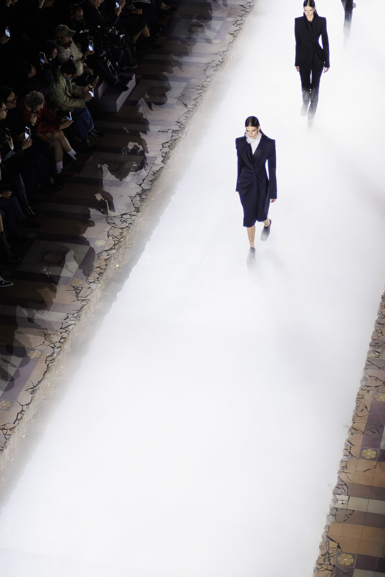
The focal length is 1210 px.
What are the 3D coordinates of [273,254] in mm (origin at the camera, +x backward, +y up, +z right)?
(-10767, 307, 721)

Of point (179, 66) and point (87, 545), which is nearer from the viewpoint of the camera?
point (87, 545)

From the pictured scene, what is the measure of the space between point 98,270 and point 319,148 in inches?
114

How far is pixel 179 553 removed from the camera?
8194mm

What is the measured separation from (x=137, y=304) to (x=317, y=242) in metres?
1.78

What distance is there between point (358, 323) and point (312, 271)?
2.61ft

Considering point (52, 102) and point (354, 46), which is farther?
point (354, 46)

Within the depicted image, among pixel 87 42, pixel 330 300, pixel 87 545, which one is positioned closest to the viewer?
pixel 87 545

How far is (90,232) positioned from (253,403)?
2.74 meters

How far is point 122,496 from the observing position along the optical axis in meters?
8.62

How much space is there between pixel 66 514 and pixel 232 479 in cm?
119

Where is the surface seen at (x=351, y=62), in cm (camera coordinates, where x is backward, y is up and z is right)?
(-1371, 259, 182)

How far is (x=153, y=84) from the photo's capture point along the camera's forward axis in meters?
13.5

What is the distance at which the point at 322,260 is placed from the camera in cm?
1068

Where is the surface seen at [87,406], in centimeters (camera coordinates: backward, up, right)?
(-937, -90, -81)

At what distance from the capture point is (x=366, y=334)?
9840mm

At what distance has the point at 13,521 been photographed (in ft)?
27.9

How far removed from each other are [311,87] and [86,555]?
628 centimetres

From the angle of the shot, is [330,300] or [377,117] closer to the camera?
[330,300]

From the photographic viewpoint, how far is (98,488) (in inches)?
342

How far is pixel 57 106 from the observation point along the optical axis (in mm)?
11723

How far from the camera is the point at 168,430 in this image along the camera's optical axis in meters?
9.08

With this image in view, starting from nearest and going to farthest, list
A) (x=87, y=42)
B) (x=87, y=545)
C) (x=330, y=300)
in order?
(x=87, y=545) → (x=330, y=300) → (x=87, y=42)
